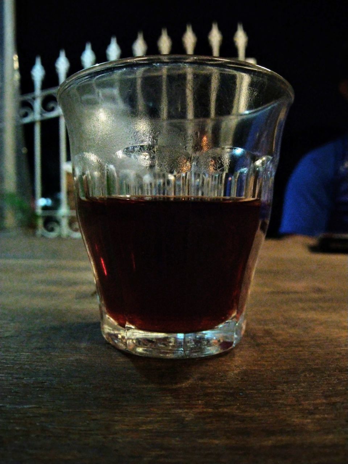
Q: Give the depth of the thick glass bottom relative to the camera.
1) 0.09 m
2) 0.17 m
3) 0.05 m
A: 2
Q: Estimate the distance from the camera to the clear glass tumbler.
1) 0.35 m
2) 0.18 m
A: 2
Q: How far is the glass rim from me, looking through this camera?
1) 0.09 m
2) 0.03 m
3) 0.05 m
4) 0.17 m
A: 4
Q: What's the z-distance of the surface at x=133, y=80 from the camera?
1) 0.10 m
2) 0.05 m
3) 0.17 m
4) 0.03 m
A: 3
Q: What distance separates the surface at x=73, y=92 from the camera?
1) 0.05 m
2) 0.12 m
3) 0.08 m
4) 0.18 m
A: 4
